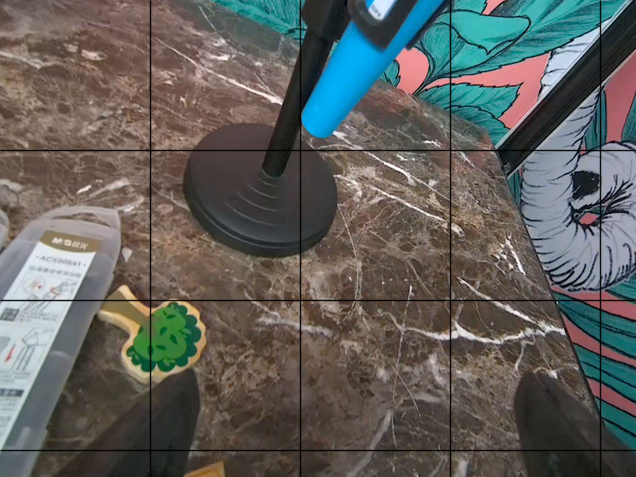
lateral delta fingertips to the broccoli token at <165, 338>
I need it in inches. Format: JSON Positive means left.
{"left_in": 3.8}
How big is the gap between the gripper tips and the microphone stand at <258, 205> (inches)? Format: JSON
{"estimate_in": 6.2}
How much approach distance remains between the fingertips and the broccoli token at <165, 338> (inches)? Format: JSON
{"estimate_in": 2.4}
